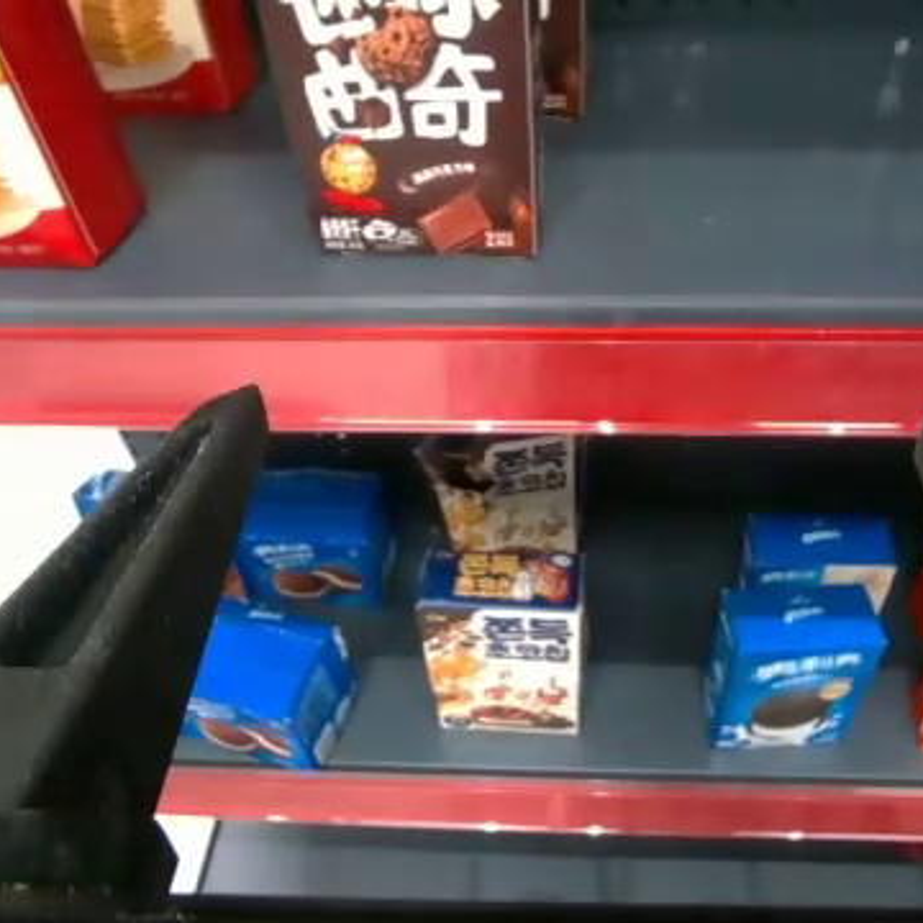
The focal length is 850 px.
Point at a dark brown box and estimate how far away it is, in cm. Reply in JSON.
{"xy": [403, 73], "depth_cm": 28.5}
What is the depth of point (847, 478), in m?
0.80
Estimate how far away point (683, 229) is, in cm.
35.2
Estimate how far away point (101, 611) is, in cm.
8.4
